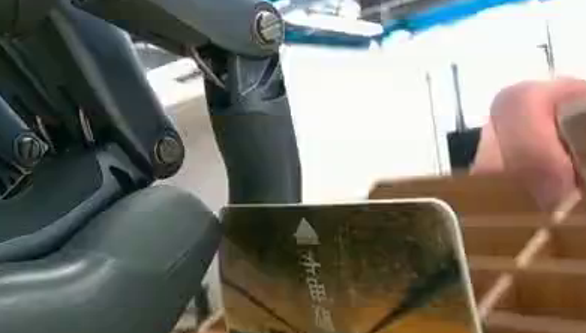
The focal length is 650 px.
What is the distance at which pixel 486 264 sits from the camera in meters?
0.204

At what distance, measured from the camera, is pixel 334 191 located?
0.513m

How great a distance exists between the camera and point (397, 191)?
0.283 m

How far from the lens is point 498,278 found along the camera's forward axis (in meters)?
0.199
